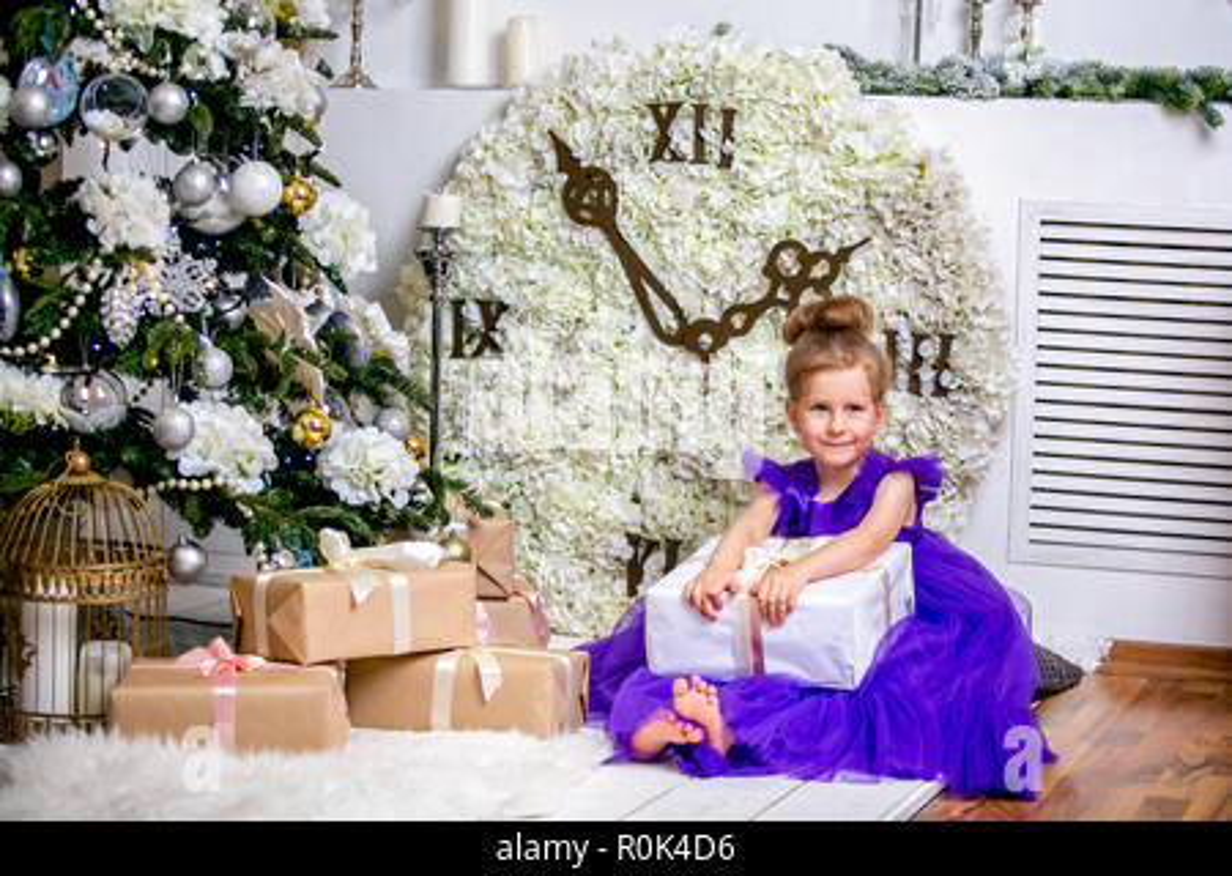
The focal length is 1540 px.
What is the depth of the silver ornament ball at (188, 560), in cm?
320.7
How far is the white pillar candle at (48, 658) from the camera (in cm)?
292.4
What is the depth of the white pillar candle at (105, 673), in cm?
295.7
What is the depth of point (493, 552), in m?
3.682
